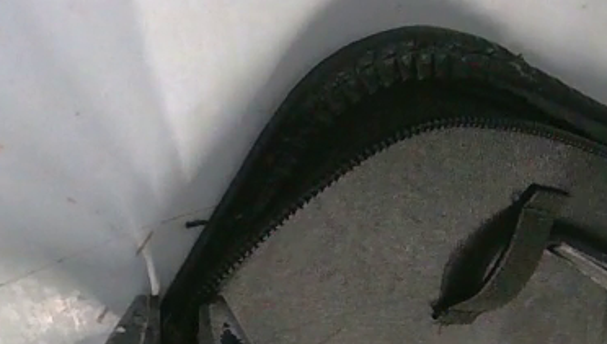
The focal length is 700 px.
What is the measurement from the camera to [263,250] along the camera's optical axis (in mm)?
149

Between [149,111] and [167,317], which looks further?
[167,317]

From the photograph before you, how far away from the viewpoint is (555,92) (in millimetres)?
164

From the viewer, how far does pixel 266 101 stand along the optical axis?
13.2 centimetres

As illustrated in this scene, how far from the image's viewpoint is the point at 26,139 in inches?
4.36

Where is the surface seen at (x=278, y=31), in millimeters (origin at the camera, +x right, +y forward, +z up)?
(-5, 125, 24)

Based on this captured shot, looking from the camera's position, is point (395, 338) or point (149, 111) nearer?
point (149, 111)

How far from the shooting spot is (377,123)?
5.45 inches

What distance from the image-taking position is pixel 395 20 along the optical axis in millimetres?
137

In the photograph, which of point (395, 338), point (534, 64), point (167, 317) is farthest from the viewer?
point (395, 338)

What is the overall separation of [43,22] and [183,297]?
2.54 inches

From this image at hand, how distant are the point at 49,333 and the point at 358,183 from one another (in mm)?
71

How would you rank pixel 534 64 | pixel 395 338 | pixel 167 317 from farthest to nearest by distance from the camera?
pixel 395 338, pixel 534 64, pixel 167 317

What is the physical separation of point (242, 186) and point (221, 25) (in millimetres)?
32

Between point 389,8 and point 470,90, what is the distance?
27 millimetres

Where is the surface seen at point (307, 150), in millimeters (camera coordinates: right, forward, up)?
(0, 135, 4)

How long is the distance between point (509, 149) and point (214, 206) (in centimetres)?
7.1

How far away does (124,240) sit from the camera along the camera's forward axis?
0.436 feet

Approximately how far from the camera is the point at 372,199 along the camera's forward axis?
0.156 meters

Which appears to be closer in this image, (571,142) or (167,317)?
(167,317)

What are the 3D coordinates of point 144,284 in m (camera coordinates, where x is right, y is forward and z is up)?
(-0.033, 0.142, -0.023)

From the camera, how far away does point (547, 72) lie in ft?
0.550

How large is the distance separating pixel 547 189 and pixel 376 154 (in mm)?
63
